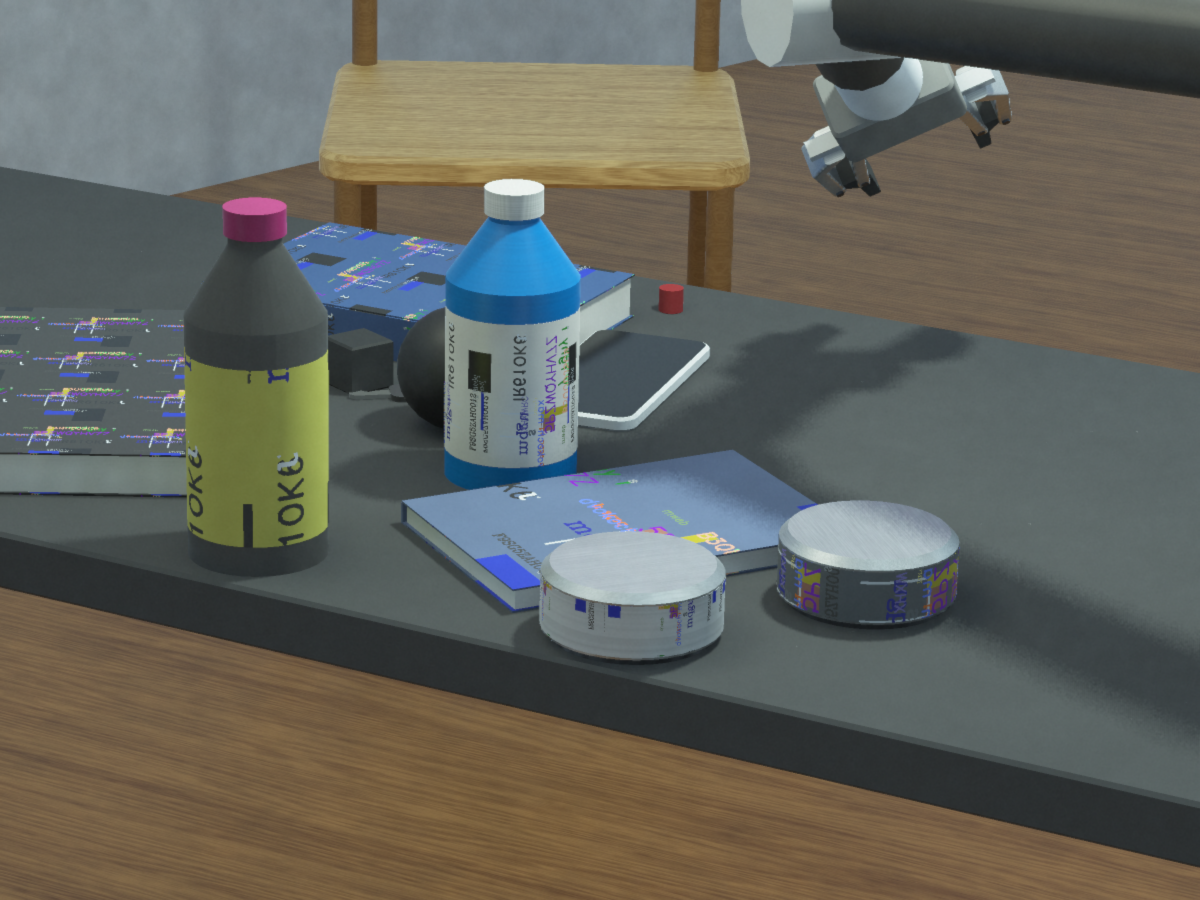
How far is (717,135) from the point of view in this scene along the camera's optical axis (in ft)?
12.151

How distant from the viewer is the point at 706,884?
3104 mm

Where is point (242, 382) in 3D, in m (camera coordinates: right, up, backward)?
(-0.167, 0.032, -1.667)

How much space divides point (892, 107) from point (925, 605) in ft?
1.115

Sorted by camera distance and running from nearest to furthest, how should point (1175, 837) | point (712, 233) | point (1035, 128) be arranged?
point (1175, 837)
point (712, 233)
point (1035, 128)

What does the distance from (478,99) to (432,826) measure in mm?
948

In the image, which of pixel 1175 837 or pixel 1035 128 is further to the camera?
pixel 1035 128

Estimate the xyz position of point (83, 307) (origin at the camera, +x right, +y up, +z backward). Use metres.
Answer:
(-0.303, 0.084, -2.090)

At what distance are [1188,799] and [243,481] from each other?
0.476 meters

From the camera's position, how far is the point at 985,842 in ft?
10.479

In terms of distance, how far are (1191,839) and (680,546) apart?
290mm

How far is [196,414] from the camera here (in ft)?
5.530

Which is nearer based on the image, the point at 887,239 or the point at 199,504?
the point at 199,504

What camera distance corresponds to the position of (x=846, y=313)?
211.2 centimetres

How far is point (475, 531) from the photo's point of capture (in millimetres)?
1729

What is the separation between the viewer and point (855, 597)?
1647 mm

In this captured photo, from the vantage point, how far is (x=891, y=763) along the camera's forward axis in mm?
1549
